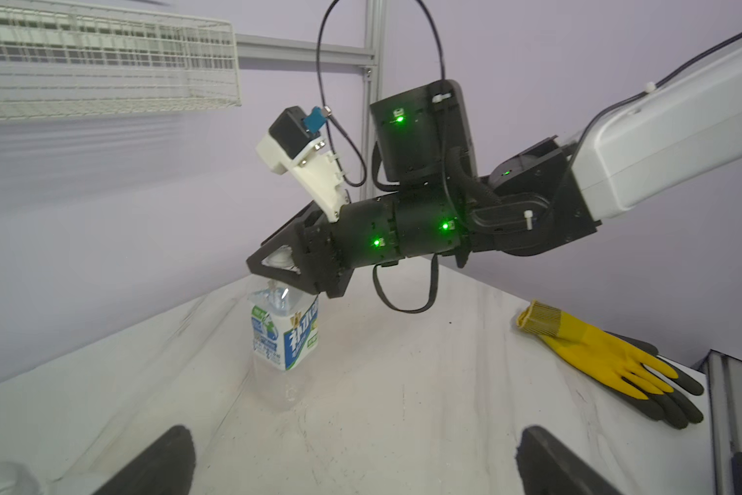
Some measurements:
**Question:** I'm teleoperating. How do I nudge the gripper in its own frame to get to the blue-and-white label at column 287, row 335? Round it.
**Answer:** The gripper should go 8 centimetres left, 15 centimetres down and 23 centimetres forward.

